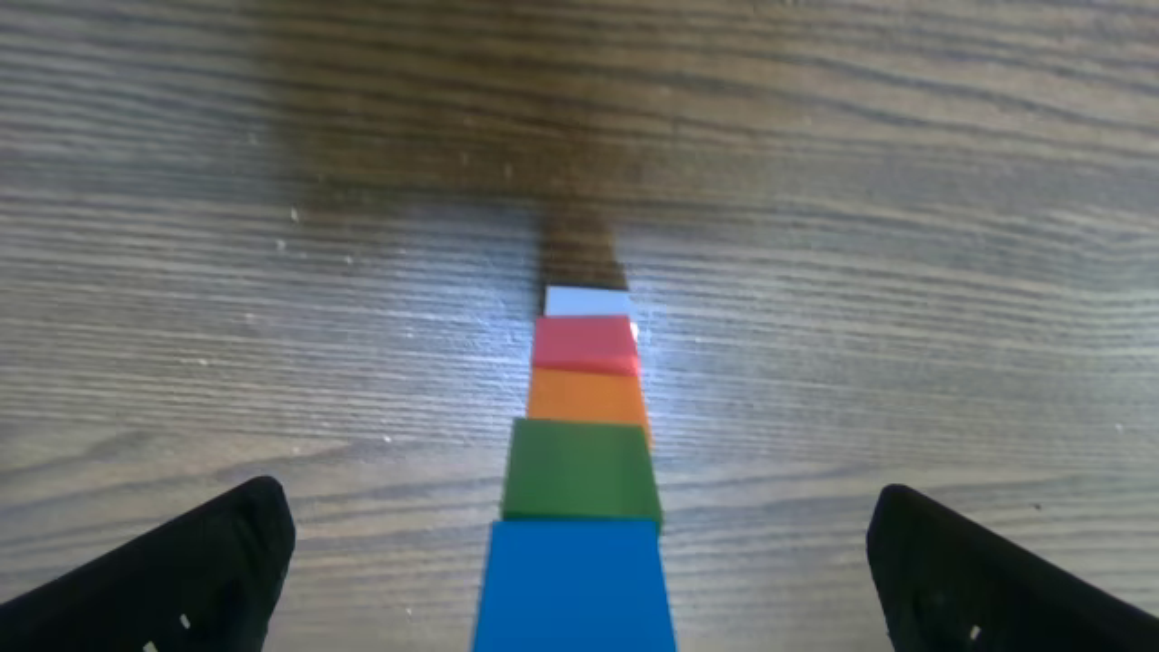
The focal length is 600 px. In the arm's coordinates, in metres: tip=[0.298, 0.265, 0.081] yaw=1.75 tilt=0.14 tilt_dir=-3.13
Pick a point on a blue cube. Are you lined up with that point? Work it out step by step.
Blue cube: at (578, 584)
Spot straight below the gripper: (578, 514)
Gap right in the picture ≈ 0.000 m
Gap up in the picture ≈ 0.004 m
Picture right, in the arm's axes = (cos(yaw), sin(yaw)) = (cos(1.75), sin(1.75)) = (-0.178, 0.984)
Picture up, in the arm's axes = (-sin(yaw), cos(yaw)) = (-0.984, -0.178)
Move = gap right × picture right + gap up × picture up = 0.000 × (-0.178, 0.984) + 0.004 × (-0.984, -0.178) = (-0.004, -0.001) m
Target = tip + move = (0.298, 0.265) + (-0.004, -0.001) = (0.294, 0.264) m
Distance to move = √((-0.004)² + (-0.001)²) = 0.004 m
Lined up (within 0.02 m)? 0.004 < 0.02, so yes
